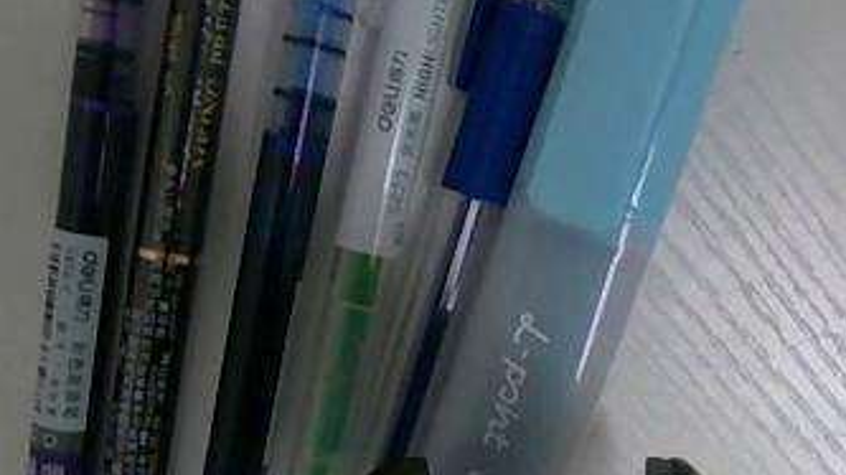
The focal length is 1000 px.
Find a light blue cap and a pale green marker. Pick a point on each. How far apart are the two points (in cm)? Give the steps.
Light blue cap: at (659, 1), depth ~ 14.8 cm
Pale green marker: at (423, 11), depth ~ 15.0 cm
Offset across the image ~ 3.6 cm
Depth offset = 15.0 - 14.8 = 0.2 cm
Distance = sqrt(offset across the image**2 + depth offset**2) = sqrt(3.6**2 + 0.2**2) = 3.6 cm
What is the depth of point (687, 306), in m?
0.167
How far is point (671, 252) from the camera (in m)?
0.165
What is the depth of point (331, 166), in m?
0.155
